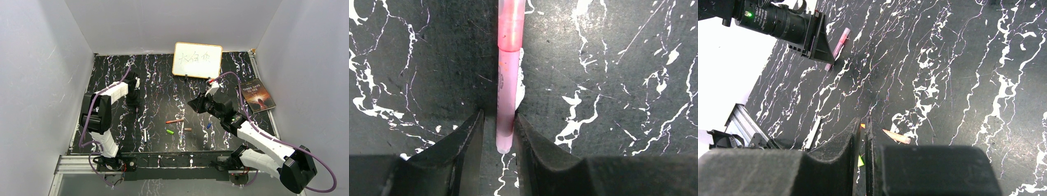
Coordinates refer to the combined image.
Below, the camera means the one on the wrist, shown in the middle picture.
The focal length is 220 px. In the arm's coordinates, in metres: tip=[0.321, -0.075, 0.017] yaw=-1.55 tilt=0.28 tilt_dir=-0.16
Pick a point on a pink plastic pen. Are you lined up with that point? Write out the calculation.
Pink plastic pen: at (510, 64)
Spot straight below the gripper: (498, 114)
Error right in the picture ≈ 0.007 m
Error up in the picture ≈ 0.044 m
Picture right, in the arm's axes = (cos(yaw), sin(yaw)) = (cos(-1.55), sin(-1.55)) = (0.021, -1.000)
Picture up, in the arm's axes = (-sin(yaw), cos(yaw)) = (1.000, 0.021)
Move = error right × picture right + error up × picture up = 0.007 × (0.021, -1.000) + 0.044 × (1.000, 0.021) = (0.044, -0.006) m
Goal = tip + move = (0.321, -0.075) + (0.044, -0.006) = (0.365, -0.081) m
Length of the move = √(0.044² + (-0.006)²) = 0.044 m
Lined up (within 0.02 m)? 0.044 ≥ 0.02, so no
